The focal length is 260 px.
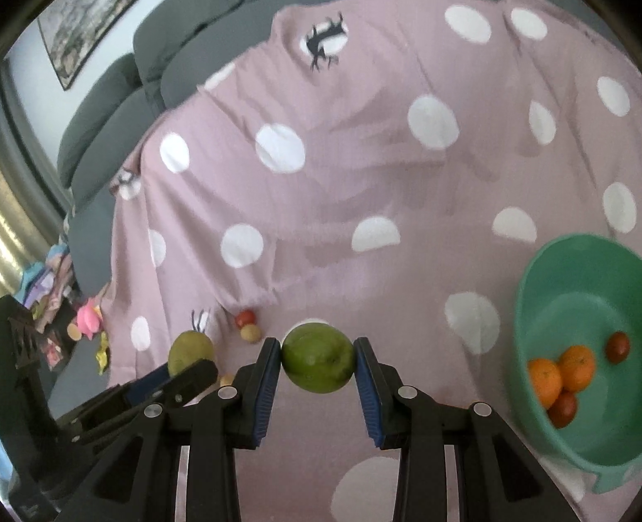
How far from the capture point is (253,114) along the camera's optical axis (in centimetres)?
29.6

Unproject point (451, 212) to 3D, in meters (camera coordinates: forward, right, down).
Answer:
(0.319, 0.180, -0.069)

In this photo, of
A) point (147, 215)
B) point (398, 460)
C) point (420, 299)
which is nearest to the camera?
point (398, 460)

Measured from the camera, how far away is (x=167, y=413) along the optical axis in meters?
0.064

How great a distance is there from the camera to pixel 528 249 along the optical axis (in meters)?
0.233

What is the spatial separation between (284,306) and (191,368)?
0.206 metres

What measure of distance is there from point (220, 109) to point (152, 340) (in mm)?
415

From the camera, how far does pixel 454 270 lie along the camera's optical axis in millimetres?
246

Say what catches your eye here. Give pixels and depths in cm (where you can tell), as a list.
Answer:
- green bowl [538,284]
- round green fruit [318,357]: 10.1 cm
- grey sofa [110,109]

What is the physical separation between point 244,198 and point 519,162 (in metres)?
0.413

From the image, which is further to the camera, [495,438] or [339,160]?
[339,160]

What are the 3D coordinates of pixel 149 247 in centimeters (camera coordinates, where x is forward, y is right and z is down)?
(39.5, -31.5, -3.1)

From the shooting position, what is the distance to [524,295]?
14.6 cm

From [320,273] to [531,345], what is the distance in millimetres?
254

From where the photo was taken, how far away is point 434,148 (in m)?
0.280

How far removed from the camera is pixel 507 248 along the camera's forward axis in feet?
0.818

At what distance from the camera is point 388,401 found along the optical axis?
0.073 m

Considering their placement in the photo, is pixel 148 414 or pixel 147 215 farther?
pixel 147 215
